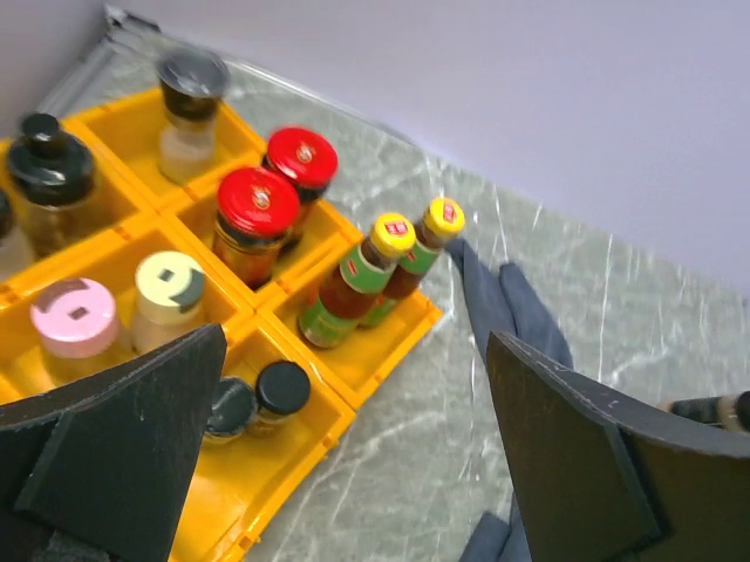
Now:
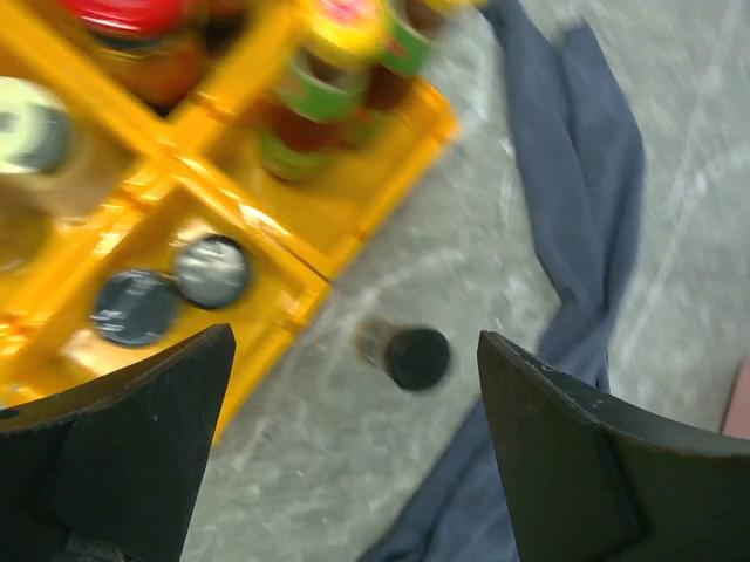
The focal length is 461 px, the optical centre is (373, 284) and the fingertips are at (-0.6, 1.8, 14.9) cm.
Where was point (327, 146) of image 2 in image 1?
[357, 318]
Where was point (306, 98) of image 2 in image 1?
[359, 277]
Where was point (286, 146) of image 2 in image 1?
[330, 314]
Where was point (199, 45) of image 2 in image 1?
[277, 251]
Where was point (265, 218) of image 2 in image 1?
[312, 359]
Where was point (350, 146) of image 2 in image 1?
[362, 327]
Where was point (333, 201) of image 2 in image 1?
[347, 364]
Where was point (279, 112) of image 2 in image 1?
[327, 293]
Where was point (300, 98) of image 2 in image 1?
[355, 277]
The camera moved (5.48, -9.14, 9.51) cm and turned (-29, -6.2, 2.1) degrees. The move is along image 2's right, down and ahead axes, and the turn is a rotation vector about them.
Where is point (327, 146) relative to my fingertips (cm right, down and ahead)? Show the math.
Same point in image 1: (357, 318)
Lens distortion: small
With the camera's turn undone = (357, 318) rotated by (29, 6.2, -2.1) degrees = (406, 70)
Shift in x = 406 − 327 = 79 px
Pixels from centre = 406 − 373 = 33 px
Depth = (focal length × move right − pixels from centre × move ahead) / shift = (461 × 5.48 − 33 × 9.51) / 79 = (2526.28 − 313.83) / 79 = 2212.45 / 79 = 28.0 cm
Right of the camera = (x − centre x) × depth / focal length = (327 − 373) × 28.0 / 461 = -2.8 cm
Down from the camera = (y − centre y) × depth / focal length = (146 − 284) × 28.0 / 461 = -8.4 cm
From the fingertips = (right, down, depth) − fingertips = (-2.8, -8.4, 28.0) − (-0.6, 1.8, 14.9) = (-2.2, -10.2, 13.1) cm
Would closing now pinch that exact spot? no
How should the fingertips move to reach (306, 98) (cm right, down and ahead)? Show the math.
Same point in image 1: (359, 277)
Lens distortion: small
With the camera's turn undone = (359, 277) rotated by (29, 6.2, -2.1) degrees = (407, 18)
Shift in x = 407 − 306 = 101 px
Pixels from centre = 407 − 373 = 34 px
Depth = (focal length × move right − pixels from centre × move ahead) / shift = (461 × 5.48 − 34 × 9.51) / 101 = (2526.28 − 323.34) / 101 = 2202.94 / 101 = 21.8 cm
Right of the camera = (x − centre x) × depth / focal length = (306 − 373) × 21.8 / 461 = -3.2 cm
Down from the camera = (y − centre y) × depth / focal length = (98 − 284) × 21.8 / 461 = -8.8 cm
From the fingertips = (right, down, depth) − fingertips = (-3.2, -8.8, 21.8) − (-0.6, 1.8, 14.9) = (-2.6, -10.6, 6.9) cm
Would closing now pinch that exact spot? no
